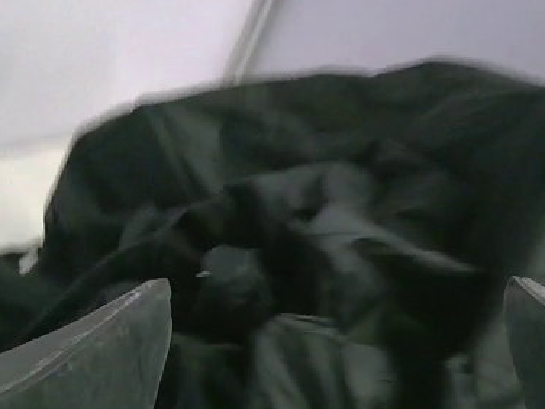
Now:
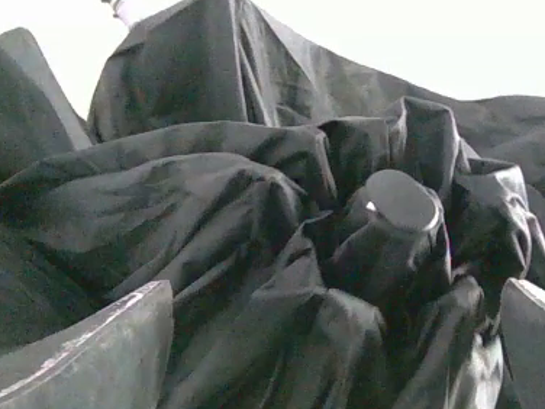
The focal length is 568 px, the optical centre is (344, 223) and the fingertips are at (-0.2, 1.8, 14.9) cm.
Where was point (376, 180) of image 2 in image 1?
[210, 254]
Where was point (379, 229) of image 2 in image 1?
[214, 287]
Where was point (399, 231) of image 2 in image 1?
[228, 285]
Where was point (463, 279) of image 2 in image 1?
[277, 309]
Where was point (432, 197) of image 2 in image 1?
[250, 256]
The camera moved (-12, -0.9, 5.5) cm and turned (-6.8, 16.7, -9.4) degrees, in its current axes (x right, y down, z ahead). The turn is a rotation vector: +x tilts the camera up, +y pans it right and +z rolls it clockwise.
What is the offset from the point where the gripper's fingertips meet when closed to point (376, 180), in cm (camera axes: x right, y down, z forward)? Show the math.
Match in image 1: (210, 254)
Lens distortion: small
Without the rotation = (210, 254) rotated by (6.8, -16.7, 9.4) degrees = (18, 146)
Shift in x = 18 − 376 = -358 px
Pixels from centre = 18 − 344 = -326 px
Depth = (focal length × move right − pixels from centre × move ahead) ÷ shift = (568 × (-12) − (-326) × 5.5) ÷ (-358) = (-6816 − (-1793)) ÷ (-358) = -5023 ÷ (-358) = 14.0 cm
Right of the camera = (x − centre x) × depth ÷ focal length = (376 − 344) × 14.0 ÷ 568 = 0.8 cm
Down from the camera = (y − centre y) × depth ÷ focal length = (180 − 223) × 14.0 ÷ 568 = -1.1 cm
From the fingertips = (right, down, depth) − fingertips = (0.8, -1.1, 14.0) − (-0.2, 1.8, 14.9) = (1.0, -2.9, -0.9) cm
If I closed now, would that point be between the fingertips? no
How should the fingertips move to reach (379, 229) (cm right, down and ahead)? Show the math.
Match in image 1: (214, 287)
Lens distortion: small
Without the rotation = (214, 287) rotated by (6.8, -16.7, 9.4) degrees = (19, 183)
Shift in x = 19 − 379 = -360 px
Pixels from centre = 19 − 344 = -325 px
Depth = (focal length × move right − pixels from centre × move ahead) ÷ shift = (568 × (-12) − (-325) × 5.5) ÷ (-360) = (-6816 − (-1787.5)) ÷ (-360) = -5028.5 ÷ (-360) = 14.0 cm
Right of the camera = (x − centre x) × depth ÷ focal length = (379 − 344) × 14.0 ÷ 568 = 0.9 cm
Down from the camera = (y − centre y) × depth ÷ focal length = (229 − 223) × 14.0 ÷ 568 = 0.1 cm
From the fingertips = (right, down, depth) − fingertips = (0.9, 0.1, 14.0) − (-0.2, 1.8, 14.9) = (1.1, -1.7, -0.9) cm
If I closed now, would that point be between the fingertips? maybe
